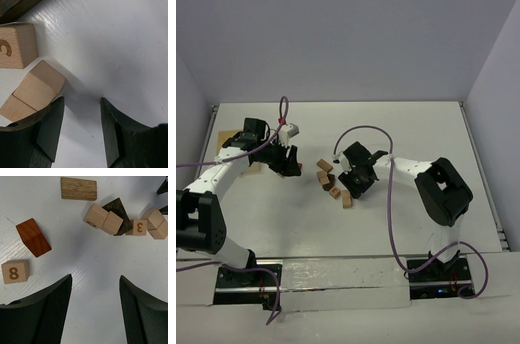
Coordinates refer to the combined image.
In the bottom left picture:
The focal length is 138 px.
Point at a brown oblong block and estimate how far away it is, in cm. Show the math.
Location: (78, 188)
Edge pixels: (61, 187), (96, 190)
Apparent size = √((96 - 61)² + (190 - 187)²) = 35 px
Real size ≈ 5.9 cm
Depth = focal length · real size / apparent size = 138 · 5.9 / 35 = 23.3 cm
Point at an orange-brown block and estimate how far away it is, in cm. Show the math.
Location: (33, 237)
Edge pixels: (23, 222), (42, 254)
Apparent size = √((42 - 23)² + (254 - 222)²) = 37 px
Real size ≈ 5.7 cm
Depth = focal length · real size / apparent size = 138 · 5.7 / 37 = 21.3 cm
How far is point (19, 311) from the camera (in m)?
0.054
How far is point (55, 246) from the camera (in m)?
0.239
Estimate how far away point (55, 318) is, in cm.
9.7
